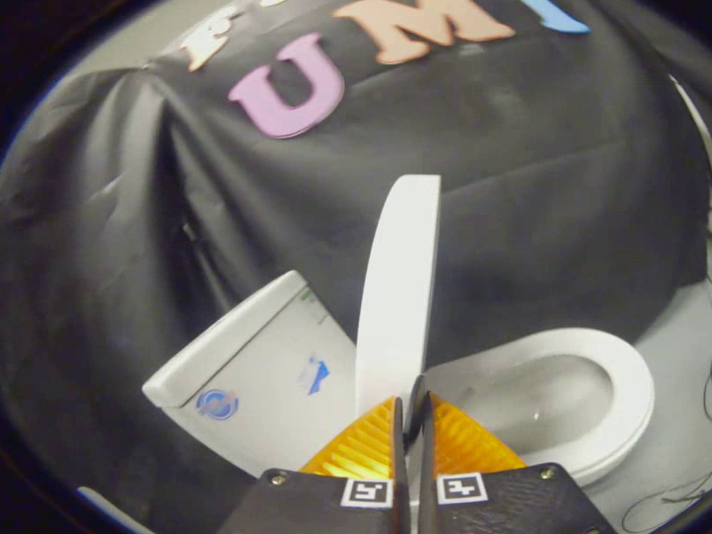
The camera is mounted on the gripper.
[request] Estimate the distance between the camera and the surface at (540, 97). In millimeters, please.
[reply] The camera is 445 mm from the surface at (540, 97).
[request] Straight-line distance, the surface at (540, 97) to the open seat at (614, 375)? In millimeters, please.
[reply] Best guess: 648 mm.
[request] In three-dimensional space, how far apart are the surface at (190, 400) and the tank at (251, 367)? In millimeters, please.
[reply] Roughly 98 mm in a straight line.
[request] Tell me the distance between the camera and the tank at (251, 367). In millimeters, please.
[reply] 324 mm or so.
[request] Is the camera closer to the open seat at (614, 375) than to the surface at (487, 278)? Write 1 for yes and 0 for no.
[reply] 1
